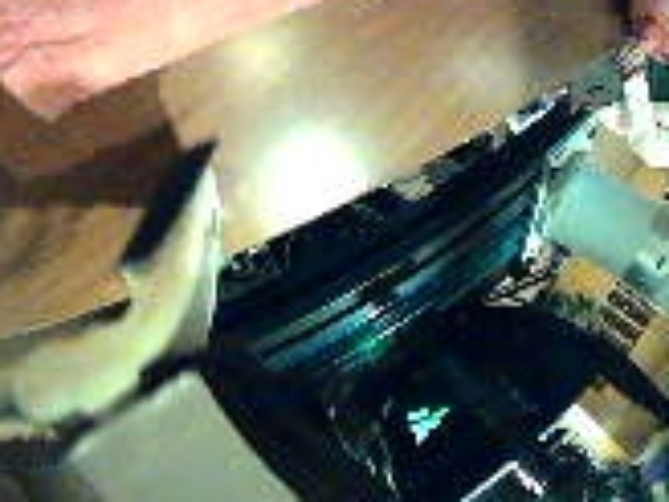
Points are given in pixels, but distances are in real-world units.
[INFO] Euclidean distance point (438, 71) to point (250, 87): 0.057 meters.
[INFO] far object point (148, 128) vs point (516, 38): Point (516, 38).
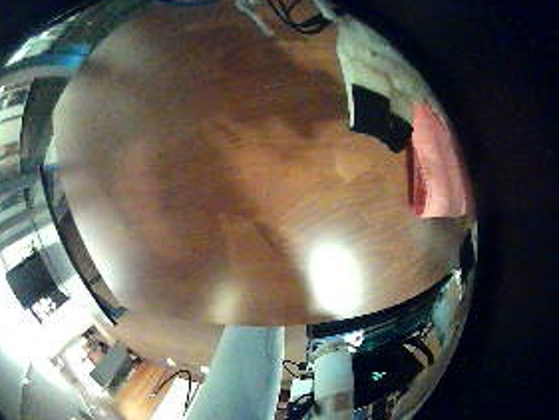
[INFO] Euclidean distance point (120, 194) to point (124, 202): 0.013 meters.
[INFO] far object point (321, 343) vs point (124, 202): Point (321, 343).
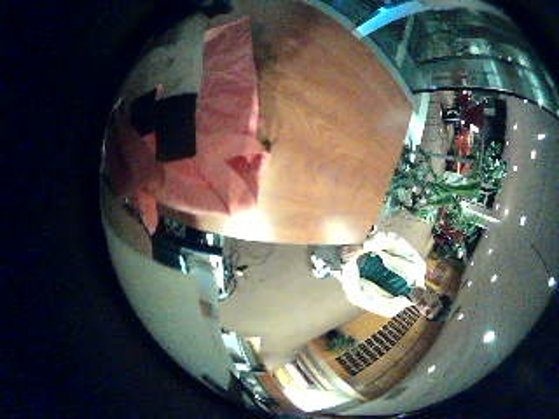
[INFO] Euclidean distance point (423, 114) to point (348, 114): 1.170 meters.
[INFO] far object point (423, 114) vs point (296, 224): Point (423, 114).
